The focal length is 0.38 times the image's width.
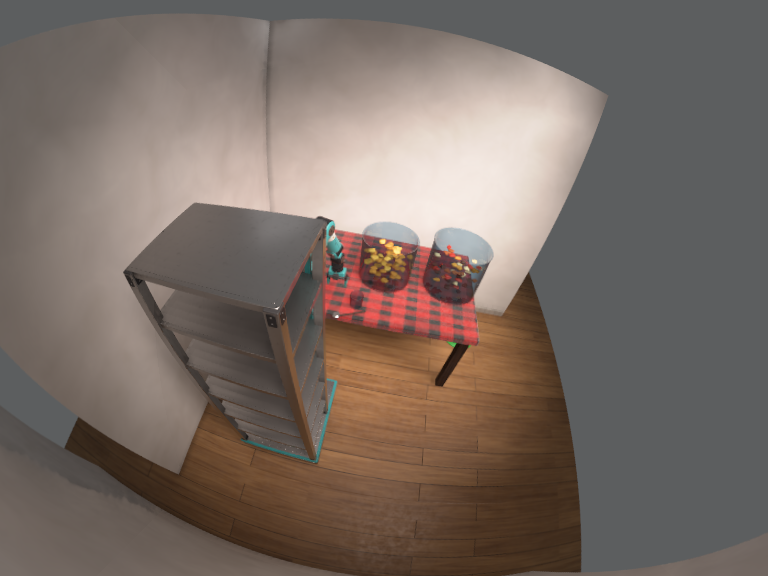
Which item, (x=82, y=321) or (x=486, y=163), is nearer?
(x=82, y=321)

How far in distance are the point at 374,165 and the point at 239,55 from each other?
1317mm

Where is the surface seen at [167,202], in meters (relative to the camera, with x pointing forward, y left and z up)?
(1.183, 1.118, 0.442)

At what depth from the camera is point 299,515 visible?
1.467m

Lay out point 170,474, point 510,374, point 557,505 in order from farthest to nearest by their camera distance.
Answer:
1. point 510,374
2. point 557,505
3. point 170,474

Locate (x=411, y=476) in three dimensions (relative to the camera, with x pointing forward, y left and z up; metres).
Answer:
(1.783, -0.195, -1.339)

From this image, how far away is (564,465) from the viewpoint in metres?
1.869

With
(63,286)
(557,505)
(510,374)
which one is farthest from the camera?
(510,374)

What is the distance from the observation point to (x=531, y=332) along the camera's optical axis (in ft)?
9.680

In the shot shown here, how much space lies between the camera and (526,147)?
6.092 feet

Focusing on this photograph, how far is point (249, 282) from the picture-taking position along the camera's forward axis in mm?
655

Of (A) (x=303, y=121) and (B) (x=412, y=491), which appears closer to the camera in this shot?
(B) (x=412, y=491)

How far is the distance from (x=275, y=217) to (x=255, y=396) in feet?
2.657

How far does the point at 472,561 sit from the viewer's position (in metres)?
1.321

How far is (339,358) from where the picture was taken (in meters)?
2.424

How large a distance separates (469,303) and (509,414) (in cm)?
109.1

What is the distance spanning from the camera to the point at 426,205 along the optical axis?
7.681 feet

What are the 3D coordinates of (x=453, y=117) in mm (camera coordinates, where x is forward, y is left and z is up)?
(1812, -496, 1217)

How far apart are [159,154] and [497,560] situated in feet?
10.457

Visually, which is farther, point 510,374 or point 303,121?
point 510,374

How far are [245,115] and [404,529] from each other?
9.953 ft

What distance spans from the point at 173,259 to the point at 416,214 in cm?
201.8

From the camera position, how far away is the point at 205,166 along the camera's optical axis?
55.95 inches
